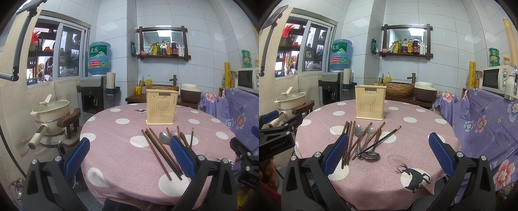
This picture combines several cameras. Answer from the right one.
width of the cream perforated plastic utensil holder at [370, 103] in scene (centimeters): 13
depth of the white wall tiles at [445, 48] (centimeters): 107
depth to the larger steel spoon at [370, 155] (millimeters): 222
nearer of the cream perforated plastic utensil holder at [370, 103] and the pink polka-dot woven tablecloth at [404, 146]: pink polka-dot woven tablecloth
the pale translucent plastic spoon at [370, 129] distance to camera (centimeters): 35
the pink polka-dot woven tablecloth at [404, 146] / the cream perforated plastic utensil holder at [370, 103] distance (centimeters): 24
